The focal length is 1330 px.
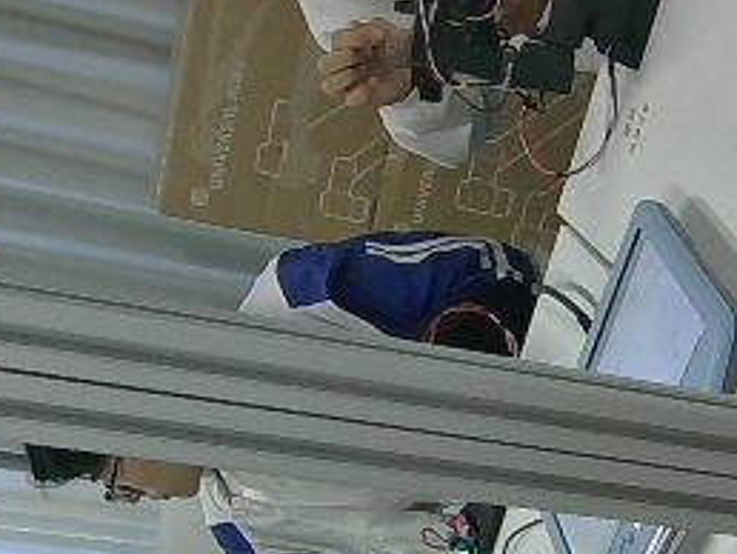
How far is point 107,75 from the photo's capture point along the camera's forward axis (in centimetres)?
334.3

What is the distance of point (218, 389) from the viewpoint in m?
0.534

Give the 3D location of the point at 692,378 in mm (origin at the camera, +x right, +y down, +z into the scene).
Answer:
(228, 71, 922)

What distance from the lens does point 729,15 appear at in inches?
40.95

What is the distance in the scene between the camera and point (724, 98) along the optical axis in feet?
3.362

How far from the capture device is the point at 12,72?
3.303m

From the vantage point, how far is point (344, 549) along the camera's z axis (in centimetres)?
160.8

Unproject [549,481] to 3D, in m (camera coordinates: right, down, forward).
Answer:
(0.080, 0.090, 0.578)

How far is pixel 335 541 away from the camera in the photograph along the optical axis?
62.93 inches

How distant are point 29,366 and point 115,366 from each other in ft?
0.106

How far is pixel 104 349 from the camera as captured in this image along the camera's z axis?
522 millimetres

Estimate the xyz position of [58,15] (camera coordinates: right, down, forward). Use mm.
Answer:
(-739, -620, 3285)

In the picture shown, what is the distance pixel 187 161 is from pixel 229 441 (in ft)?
8.118

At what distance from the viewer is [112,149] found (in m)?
3.397

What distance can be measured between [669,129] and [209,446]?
0.674m

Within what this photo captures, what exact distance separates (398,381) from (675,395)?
130 millimetres
